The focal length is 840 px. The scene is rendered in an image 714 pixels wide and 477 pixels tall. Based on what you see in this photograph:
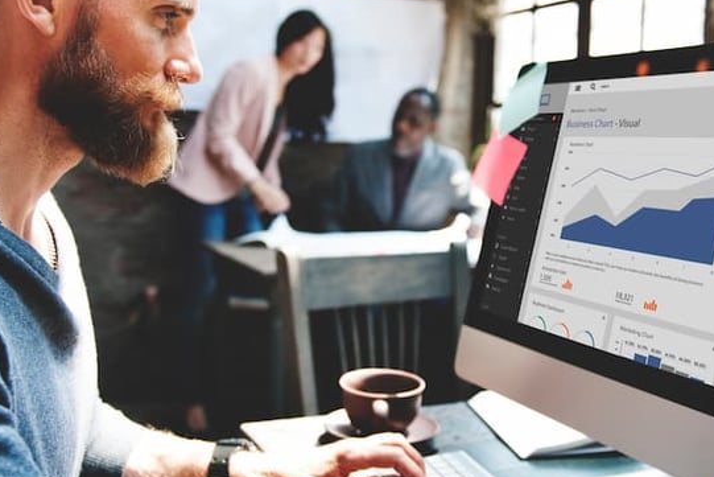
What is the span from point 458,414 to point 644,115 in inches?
22.9

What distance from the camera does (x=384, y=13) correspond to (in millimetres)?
4746

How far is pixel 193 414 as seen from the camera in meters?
3.75

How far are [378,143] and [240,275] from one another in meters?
0.99

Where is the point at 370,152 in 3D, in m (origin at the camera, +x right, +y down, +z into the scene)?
(0.07, -0.41, 4.02)

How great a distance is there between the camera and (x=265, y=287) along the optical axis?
337cm

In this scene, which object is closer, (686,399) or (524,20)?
(686,399)

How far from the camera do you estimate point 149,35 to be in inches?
37.9

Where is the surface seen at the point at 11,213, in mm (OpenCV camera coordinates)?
(-392, -29, 976)

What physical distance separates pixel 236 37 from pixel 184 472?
11.8 feet

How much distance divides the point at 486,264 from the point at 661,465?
384 millimetres

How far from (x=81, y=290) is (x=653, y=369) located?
0.74 m

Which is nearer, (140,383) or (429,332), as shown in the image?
(429,332)

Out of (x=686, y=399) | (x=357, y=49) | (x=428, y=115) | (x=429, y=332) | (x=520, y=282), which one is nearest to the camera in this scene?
(x=686, y=399)

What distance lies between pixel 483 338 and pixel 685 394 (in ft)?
1.09

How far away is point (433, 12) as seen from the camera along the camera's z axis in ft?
15.9

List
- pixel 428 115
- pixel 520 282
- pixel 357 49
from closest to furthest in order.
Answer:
pixel 520 282, pixel 428 115, pixel 357 49

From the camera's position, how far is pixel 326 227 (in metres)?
4.03

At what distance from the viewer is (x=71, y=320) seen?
2.99 ft

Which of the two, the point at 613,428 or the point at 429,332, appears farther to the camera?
the point at 429,332

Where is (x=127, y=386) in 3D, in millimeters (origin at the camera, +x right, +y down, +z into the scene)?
(-1167, 753, 4358)

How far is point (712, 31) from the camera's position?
318cm

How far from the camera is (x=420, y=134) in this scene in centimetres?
396
